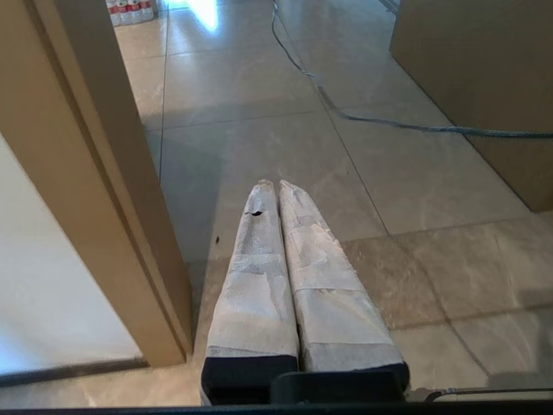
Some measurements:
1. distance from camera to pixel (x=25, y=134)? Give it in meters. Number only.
0.33
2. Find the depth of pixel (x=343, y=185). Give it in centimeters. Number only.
113
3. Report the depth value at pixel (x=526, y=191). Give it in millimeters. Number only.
1067
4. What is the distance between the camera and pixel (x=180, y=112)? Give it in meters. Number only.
1.39
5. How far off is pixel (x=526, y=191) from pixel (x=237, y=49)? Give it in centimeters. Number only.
131
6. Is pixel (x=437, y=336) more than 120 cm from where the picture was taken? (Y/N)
N
